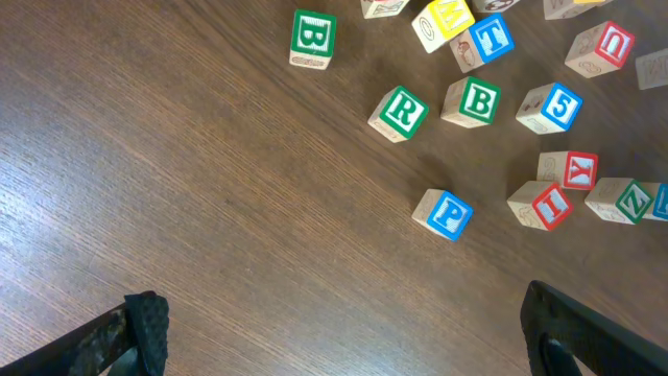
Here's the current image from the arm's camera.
If you trim the photo inward from its right edge, which gets cut off first, the wooden block at 539,203 or the green block at 314,29?
The wooden block.
Would it be wrong to say the yellow block at 451,26 is in the left half of the picture?
Yes.
Does the left half of the photo contain more or less of the yellow block at 451,26 than the right half?
Less.
To fix the centring error on the wooden block at 539,203, should the camera be rotated left or right?
Right.
If this image loads line by line from the top down, which of the wooden block at 539,203 or the yellow block at 451,26 appears on screen first?
The yellow block.
